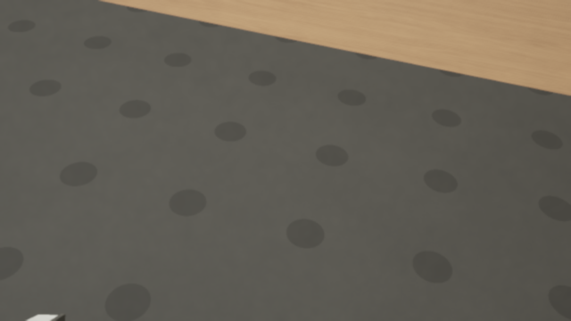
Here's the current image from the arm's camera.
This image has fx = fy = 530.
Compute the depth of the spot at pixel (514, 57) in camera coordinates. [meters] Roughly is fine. 1.82 m
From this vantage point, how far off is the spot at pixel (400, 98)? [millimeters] 290 mm
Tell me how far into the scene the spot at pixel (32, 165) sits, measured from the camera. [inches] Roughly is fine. 9 in
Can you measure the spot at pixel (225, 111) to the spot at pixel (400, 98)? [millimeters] 95 mm
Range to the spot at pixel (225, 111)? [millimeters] 271 mm
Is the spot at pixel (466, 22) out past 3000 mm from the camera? no
